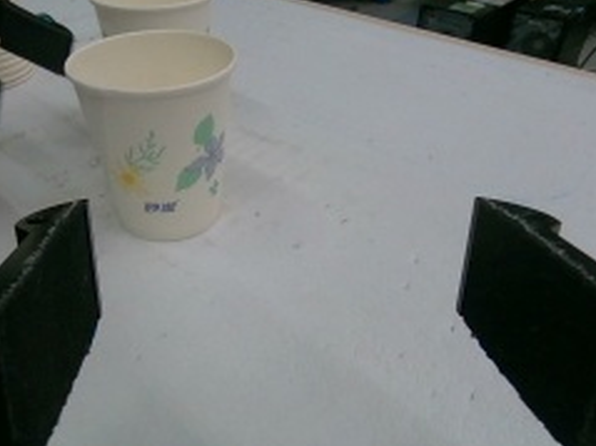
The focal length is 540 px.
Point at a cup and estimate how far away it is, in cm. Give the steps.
Location: (150, 75)
Endpoints: (149, 33), (149, 237)
Size in the image = 237 − 33 = 204 px
True size ≈ 10.3 cm
Distance = focal length × true size / size in the image = 540 × 10.3 / 204 = 27.3 cm
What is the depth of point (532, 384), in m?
0.091
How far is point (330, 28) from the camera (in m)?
0.501
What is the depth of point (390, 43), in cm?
46.9
